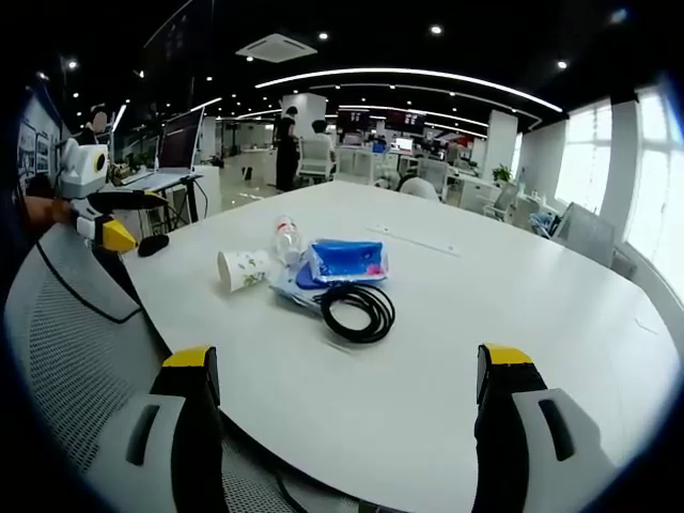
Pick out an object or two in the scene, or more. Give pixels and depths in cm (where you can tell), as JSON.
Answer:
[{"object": "small bottle", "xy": [284, 236], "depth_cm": 44.9}, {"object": "black cable", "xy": [358, 311]}, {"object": "blue packet", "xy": [346, 259], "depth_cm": 41.6}]

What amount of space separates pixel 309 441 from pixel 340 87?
6315 millimetres

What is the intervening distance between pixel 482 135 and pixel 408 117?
11.154 feet

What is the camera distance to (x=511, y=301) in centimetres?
38.3

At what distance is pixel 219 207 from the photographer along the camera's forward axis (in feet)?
6.614

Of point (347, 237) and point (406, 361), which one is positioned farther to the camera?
point (347, 237)

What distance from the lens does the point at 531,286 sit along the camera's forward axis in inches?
17.20

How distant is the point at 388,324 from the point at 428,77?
542.2cm

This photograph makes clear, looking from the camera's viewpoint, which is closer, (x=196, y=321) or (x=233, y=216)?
(x=196, y=321)

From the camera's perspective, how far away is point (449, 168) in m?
2.813

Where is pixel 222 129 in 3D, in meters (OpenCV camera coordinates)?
(-3.316, -3.283, 4.729)

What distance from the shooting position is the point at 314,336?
0.963ft

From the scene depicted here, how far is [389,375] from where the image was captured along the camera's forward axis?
0.244 metres

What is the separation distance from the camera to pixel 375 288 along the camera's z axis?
0.373 meters

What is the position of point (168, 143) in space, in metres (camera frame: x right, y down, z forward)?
(-0.755, -0.460, 0.646)

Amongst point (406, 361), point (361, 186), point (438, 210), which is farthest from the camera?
point (361, 186)

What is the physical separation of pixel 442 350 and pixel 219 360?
11.93 inches

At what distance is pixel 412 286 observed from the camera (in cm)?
41.8
